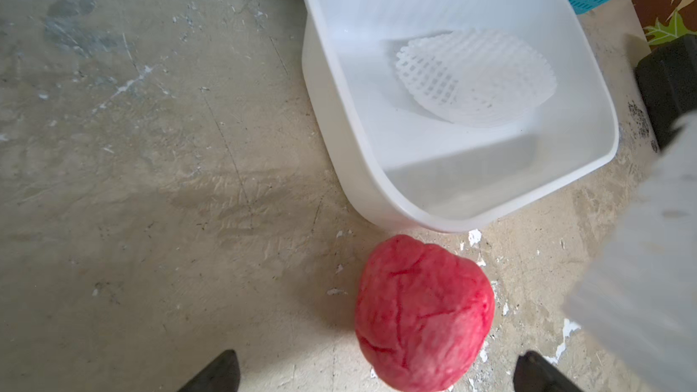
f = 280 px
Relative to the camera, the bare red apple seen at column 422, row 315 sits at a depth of 12.2 centimeters.
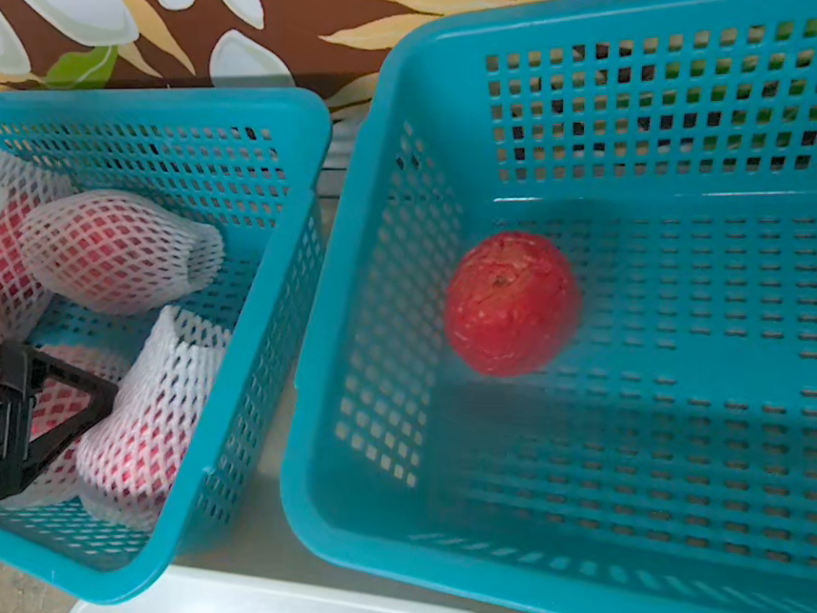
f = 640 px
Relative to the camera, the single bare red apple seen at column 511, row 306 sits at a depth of 30.3 centimeters.
